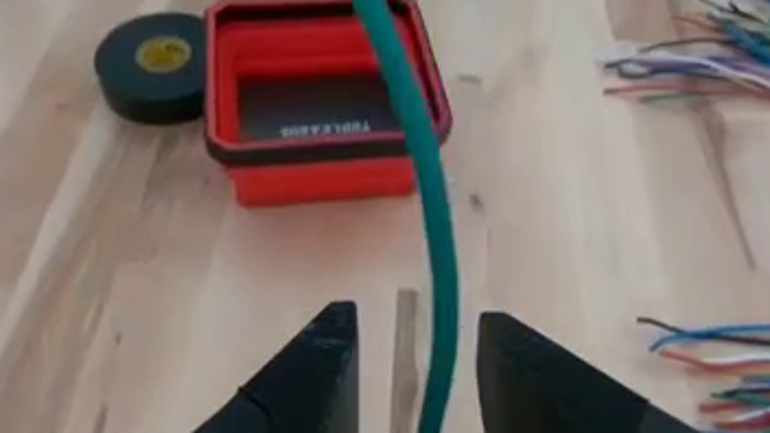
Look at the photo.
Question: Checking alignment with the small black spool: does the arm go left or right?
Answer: Left.

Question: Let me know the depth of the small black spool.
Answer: 39.9 cm.

